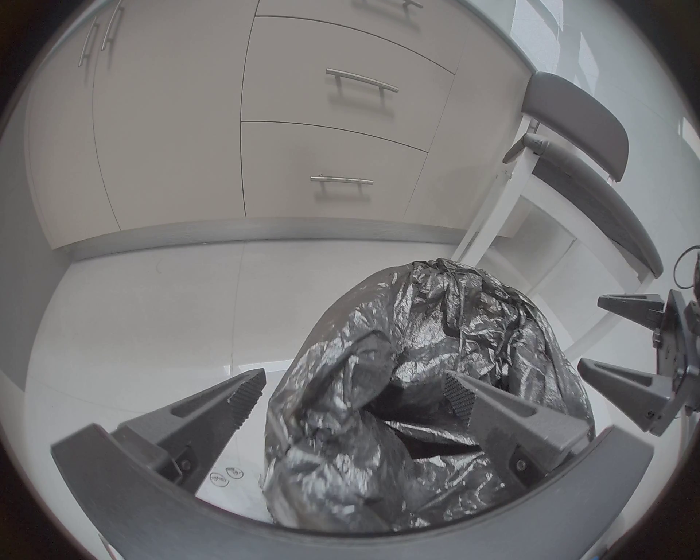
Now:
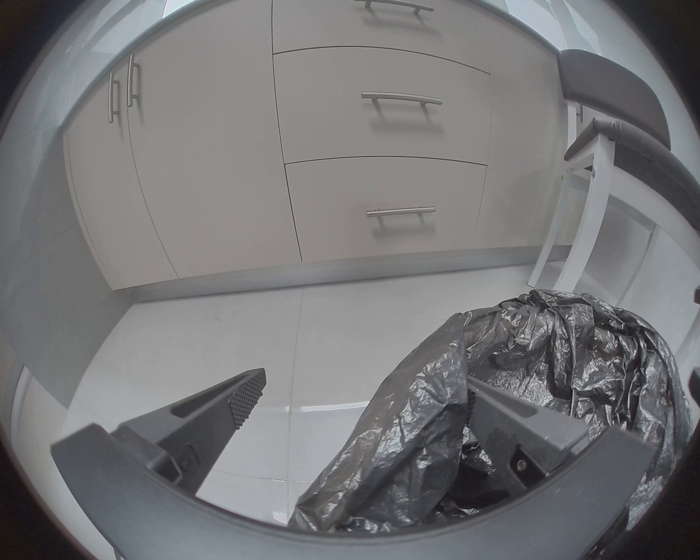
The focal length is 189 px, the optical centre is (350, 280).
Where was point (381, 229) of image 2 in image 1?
[322, 193]
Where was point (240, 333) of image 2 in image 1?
[183, 285]
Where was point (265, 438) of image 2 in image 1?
[212, 378]
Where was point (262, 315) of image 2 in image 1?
[203, 268]
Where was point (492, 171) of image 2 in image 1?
[431, 158]
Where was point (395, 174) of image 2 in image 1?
[342, 146]
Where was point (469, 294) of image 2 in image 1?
[395, 261]
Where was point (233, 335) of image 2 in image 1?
[176, 288]
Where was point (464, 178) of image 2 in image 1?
[404, 160]
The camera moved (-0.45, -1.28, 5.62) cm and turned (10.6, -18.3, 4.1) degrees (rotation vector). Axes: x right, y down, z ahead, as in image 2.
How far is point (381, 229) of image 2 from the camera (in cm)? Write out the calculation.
Match in image 1: (322, 193)
Lens distortion: small
Without the rotation = (322, 193) rotated by (-10.6, 18.3, -4.1) degrees = (378, 233)
Parallax in y = 233 − 229 = 4 px, too small to triangulate
Depth ≈ 41.6 cm
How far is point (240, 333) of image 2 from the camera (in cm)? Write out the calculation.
Match in image 1: (183, 285)
Lens distortion: too large to triangulate
Depth ≈ 41.1 cm
